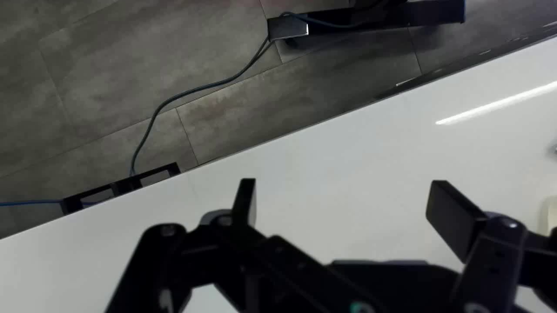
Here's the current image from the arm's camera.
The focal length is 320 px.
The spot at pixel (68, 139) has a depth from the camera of 1.5 m.
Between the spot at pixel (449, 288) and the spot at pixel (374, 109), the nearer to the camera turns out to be the spot at pixel (449, 288).
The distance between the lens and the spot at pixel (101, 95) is 1.4 m.
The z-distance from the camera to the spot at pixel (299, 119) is 1.3 m.
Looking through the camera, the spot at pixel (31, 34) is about 1.4 m away.
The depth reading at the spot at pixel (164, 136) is 1.4 m.
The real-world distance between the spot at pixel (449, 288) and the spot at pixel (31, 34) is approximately 1.9 m.
